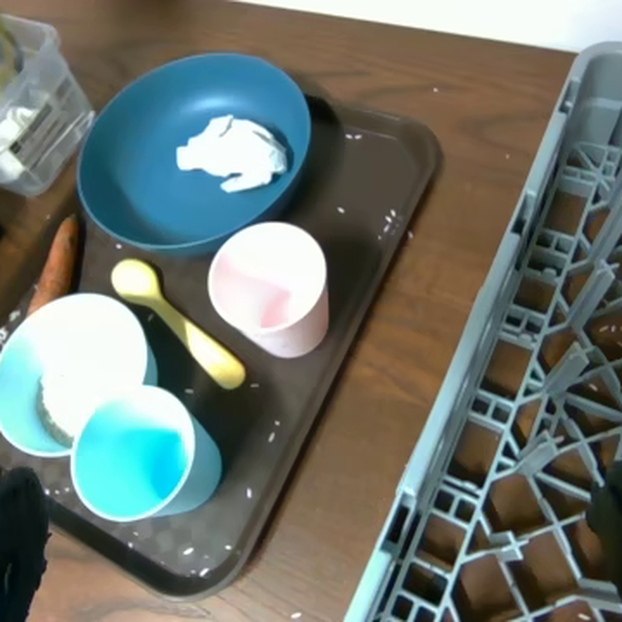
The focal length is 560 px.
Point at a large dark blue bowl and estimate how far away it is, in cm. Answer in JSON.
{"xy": [165, 208], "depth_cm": 49.8}
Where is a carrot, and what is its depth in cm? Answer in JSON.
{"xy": [52, 285], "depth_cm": 46.5}
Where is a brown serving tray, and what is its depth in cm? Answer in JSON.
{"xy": [372, 165], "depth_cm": 48.1}
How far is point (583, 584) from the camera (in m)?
0.320
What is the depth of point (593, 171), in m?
0.425
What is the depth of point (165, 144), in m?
0.521
